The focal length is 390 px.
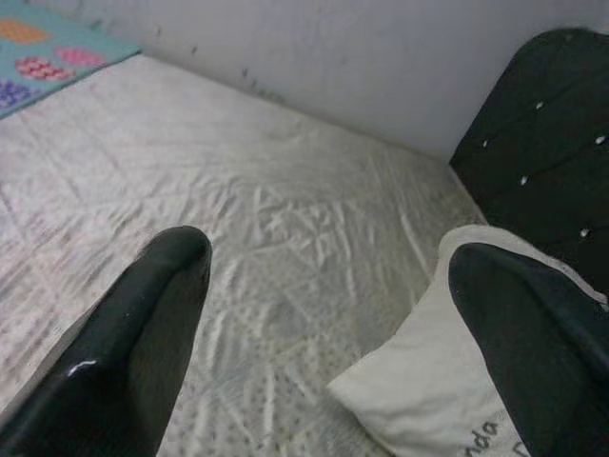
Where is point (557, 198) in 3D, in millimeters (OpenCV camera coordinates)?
(636, -83, 1001)

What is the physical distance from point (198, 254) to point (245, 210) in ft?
2.41

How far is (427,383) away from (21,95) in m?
1.01

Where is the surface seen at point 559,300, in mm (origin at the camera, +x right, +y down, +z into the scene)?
(45, 13, 70)

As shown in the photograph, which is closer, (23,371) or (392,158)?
(23,371)

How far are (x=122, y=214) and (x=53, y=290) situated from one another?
0.637 feet

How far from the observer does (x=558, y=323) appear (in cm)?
6.6

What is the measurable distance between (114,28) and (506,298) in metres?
1.58

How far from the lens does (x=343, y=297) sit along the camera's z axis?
0.71m

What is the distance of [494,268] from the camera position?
8.7 cm

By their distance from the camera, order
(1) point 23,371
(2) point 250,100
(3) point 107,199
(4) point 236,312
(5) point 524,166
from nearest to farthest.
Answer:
(1) point 23,371 < (4) point 236,312 < (3) point 107,199 < (5) point 524,166 < (2) point 250,100

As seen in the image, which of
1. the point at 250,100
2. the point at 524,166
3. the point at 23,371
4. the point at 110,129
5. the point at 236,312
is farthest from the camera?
the point at 250,100

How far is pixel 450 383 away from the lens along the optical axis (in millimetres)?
479

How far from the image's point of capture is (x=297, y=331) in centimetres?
61.0

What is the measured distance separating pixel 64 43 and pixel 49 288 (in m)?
0.96

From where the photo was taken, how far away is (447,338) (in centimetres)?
53.2

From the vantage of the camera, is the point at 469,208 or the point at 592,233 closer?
the point at 592,233

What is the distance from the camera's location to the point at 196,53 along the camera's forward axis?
1.35m

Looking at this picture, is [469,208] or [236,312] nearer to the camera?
[236,312]

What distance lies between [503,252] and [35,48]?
134.3 cm

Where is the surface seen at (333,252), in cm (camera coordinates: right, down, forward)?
(4.7, 4.7, 81.3)

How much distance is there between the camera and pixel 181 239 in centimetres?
9.1

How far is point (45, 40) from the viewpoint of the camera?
110.3cm
